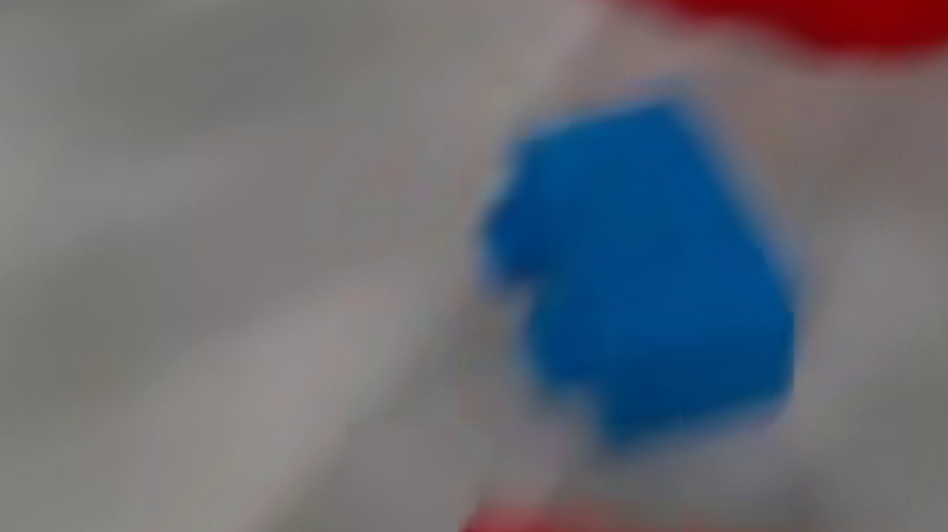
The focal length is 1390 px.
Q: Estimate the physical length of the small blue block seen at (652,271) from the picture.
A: about 3.3 cm
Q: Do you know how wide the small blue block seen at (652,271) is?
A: about 2.3 cm
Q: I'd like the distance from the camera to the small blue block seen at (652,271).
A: about 12.6 cm
